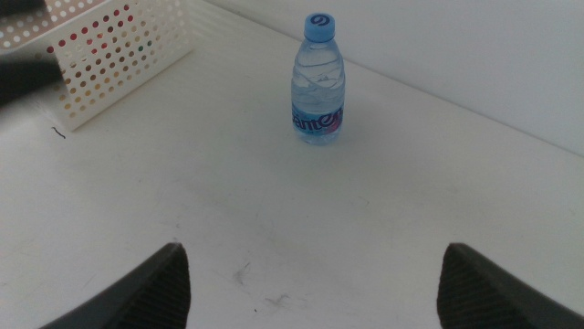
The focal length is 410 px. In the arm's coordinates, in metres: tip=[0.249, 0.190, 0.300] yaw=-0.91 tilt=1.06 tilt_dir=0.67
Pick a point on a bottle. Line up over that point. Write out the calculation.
Bottle: pixel (318, 83)
Spot straight below the gripper: below the image
Error right in the image ≈ 0.019 m
Error up in the image ≈ 0.315 m
Image right, in the arm's axes = (cos(yaw), sin(yaw)) = (cos(-0.91), sin(-0.91)) = (0.614, -0.790)
Image up, in the arm's axes = (-sin(yaw), cos(yaw)) = (0.790, 0.614)
Move = error right · image right + error up · image up = 0.019 · (0.614, -0.790) + 0.315 · (0.790, 0.614) = (0.261, 0.178) m
New position = tip + move = (0.249, 0.190) + (0.261, 0.178) = (0.510, 0.368) m
Length of the move = √(0.261² + 0.178²) = 0.316 m
Lined up already (within 0.02 m)? 0.316 ≥ 0.02, so no
